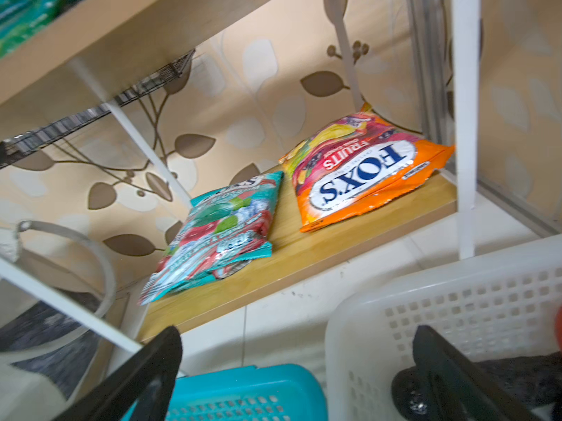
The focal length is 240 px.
Report the point-to-point distance between the surface at (285,162) and the teal sweet packet at (219,233). Give it in mm. Digits only.
113

Compared with the surface at (530,376), is the surface at (37,236) farther from the camera? Return a boolean.
True

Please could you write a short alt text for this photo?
Colourful packets on a wooden shelf above plastic baskets

Looking at this photo, is the surface at (411,41) farther from the camera than the orange sweet packet at (365,167)? Return a boolean.
True

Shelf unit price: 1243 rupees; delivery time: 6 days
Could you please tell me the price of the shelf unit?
1243 rupees

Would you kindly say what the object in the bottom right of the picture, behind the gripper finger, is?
It is a white plastic basket with small holes in its sides.

What depth does the camera see the teal sweet packet at (219,233) at, in mm? Digits only.
217

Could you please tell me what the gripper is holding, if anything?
The gripper does not appear to be holding anything.

